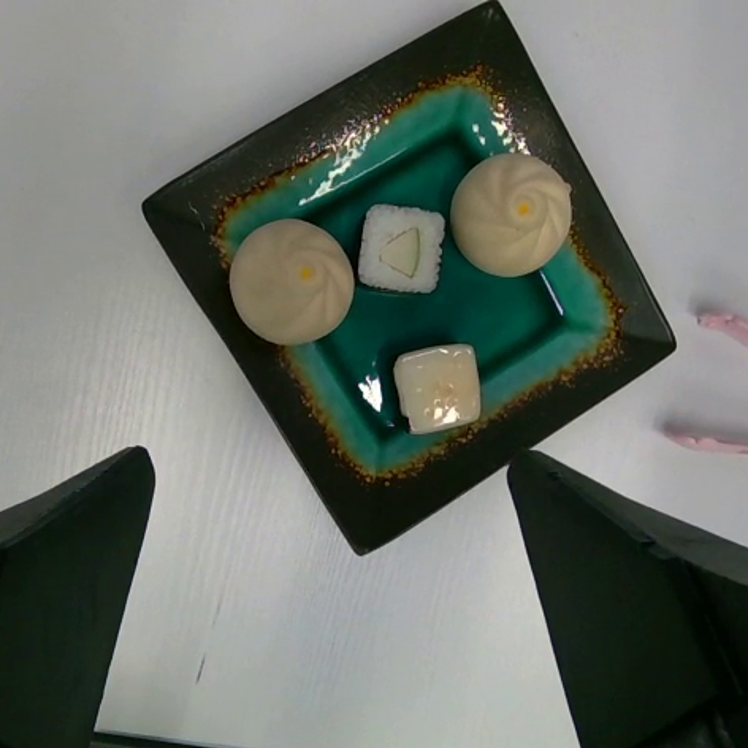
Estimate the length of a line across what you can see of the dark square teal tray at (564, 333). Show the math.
Real span ~ 20.2 cm
Edges: (250, 379), (590, 179)
Span in the image = sqrt((590 - 250)**2 + (379 - 179)**2) = 394 px
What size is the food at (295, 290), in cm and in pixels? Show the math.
Real span ~ 5.6 cm
Edges: (263, 226), (318, 336)
Span in the image = sqrt((318 - 263)**2 + (336 - 226)**2) = 123 px
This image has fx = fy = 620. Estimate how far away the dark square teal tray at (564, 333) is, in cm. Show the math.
Depth = focal length * real span / span in the image = 620 * 20.2 / 394 = 31.8 cm
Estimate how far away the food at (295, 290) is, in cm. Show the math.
Depth = focal length * real span / span in the image = 620 * 5.6 / 123 = 28.2 cm
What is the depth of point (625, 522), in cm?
9.8
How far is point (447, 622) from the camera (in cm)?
35.3
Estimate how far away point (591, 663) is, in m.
0.11
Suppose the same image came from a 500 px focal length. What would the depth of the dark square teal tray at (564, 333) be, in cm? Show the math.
Depth = focal length * real span / span in the image = 500 * 20.2 / 394 = 25.6 cm
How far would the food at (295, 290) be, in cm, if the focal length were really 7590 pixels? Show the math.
Depth = focal length * real span / span in the image = 7590 * 5.6 / 123 = 345.6 cm
